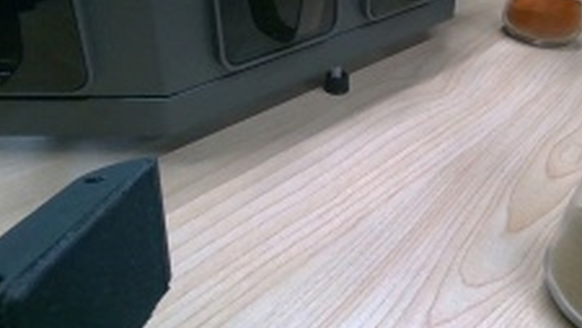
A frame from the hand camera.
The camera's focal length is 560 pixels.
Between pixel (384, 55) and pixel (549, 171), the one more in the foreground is pixel (549, 171).
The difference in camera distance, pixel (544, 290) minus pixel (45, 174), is -6.6cm.
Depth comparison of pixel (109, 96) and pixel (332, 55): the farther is pixel (332, 55).
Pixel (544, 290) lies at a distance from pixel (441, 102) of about 17.4cm.
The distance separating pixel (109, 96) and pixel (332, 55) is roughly 14.4cm.
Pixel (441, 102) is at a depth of 37.5cm.
